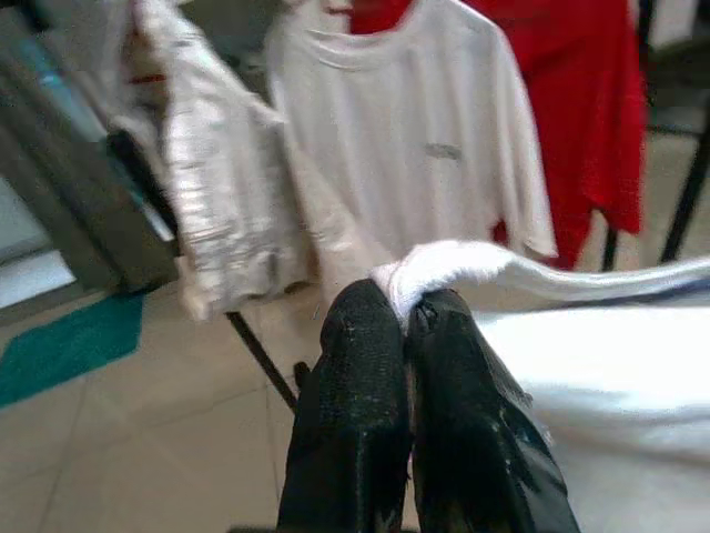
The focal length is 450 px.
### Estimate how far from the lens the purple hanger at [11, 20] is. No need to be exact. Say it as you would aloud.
can't see any purple hanger

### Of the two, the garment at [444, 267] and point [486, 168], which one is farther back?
point [486, 168]

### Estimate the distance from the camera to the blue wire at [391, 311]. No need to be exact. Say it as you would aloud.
not in view

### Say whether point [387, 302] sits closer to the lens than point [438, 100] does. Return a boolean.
true

